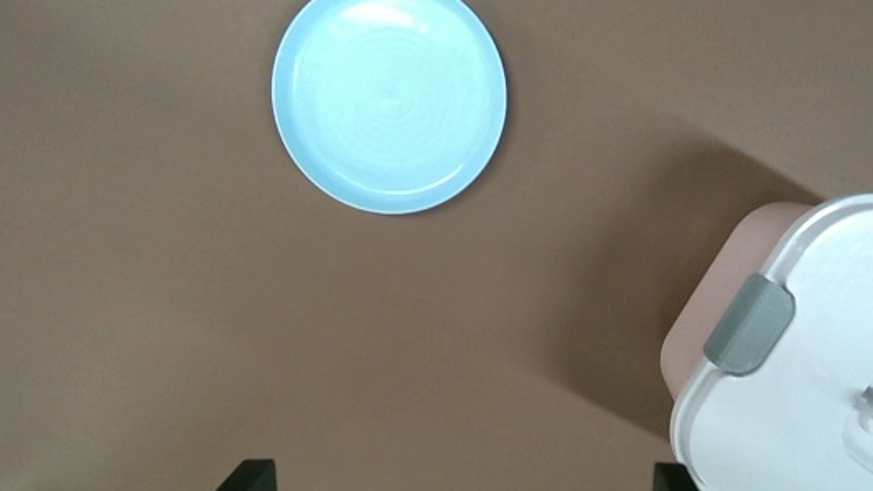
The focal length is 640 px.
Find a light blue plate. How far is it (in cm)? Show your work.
Position in the image: (387, 74)
Endpoints: (304, 8), (474, 178)
Size in pixels = sqrt((474 - 304)^2 + (178 - 8)^2) = 240 px
Real size ≈ 18.6 cm
Distance = focal length * real size / size in pixels = 640 * 18.6 / 240 = 49.6 cm
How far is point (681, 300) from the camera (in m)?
0.569
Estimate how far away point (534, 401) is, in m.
0.588
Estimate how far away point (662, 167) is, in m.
0.541
